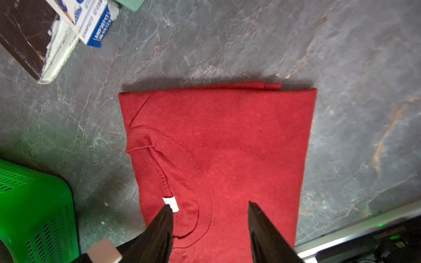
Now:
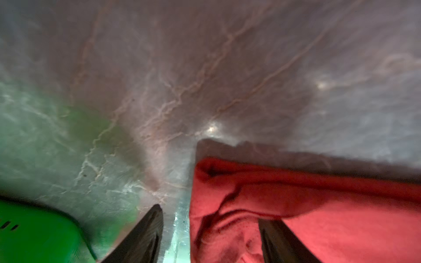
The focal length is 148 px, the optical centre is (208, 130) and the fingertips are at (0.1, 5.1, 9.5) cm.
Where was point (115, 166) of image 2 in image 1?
[89, 125]
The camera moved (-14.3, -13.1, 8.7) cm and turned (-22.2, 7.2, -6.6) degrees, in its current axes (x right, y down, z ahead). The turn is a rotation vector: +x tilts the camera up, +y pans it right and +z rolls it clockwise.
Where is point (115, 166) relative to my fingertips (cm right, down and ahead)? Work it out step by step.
Match in image 1: (89, 125)
Lens distortion: small
Corrected for the turn = (89, 125) rotated by (22.2, -7.2, 6.6) degrees = (42, 39)
Parallax in y = 39 - 166 = -127 px
Pixels from centre = 39 - 130 = -91 px
Depth = (focal length * move down - pixels from centre * move ahead) / parallax = (148 * (-13.1) - (-91) * 8.7) / (-127) = (-1938.8 - (-791.7)) / (-127) = -1147.1 / (-127) = 9.0 cm
Right of the camera = (x - centre x) * depth / focal length = (115 - 208) * 9.0 / 148 = -5.7 cm
Down from the camera = (y - centre y) * depth / focal length = (166 - 130) * 9.0 / 148 = 2.2 cm
Offset = (right, down, depth) - fingertips = (-5.7, 2.2, 9.0) - (0.1, 5.1, 9.5) = (-5.8, -2.9, -0.5) cm
Would the fingertips close on that exact spot? no
